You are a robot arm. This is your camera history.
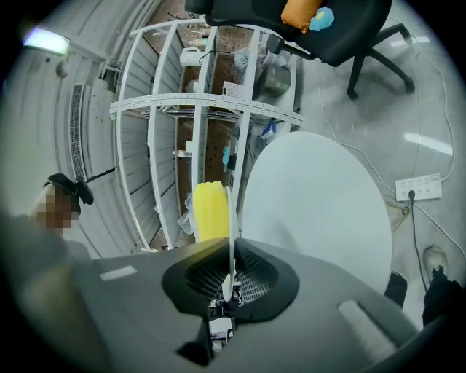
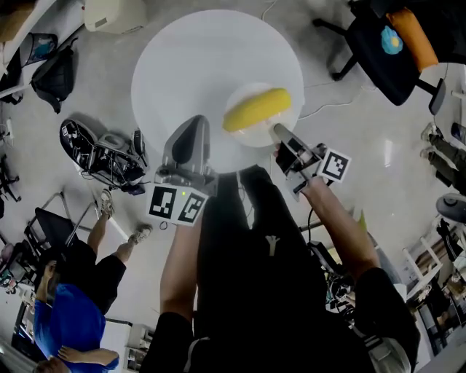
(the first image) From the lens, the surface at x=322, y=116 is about 743 mm away.
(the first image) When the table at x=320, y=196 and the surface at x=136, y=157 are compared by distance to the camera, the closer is the table at x=320, y=196.
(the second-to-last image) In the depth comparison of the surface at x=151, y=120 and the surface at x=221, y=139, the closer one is the surface at x=151, y=120.
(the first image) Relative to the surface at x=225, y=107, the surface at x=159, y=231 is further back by 1367 mm.
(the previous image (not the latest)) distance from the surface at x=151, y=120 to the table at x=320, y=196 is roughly 1335 mm
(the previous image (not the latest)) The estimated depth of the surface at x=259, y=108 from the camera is 922 mm.
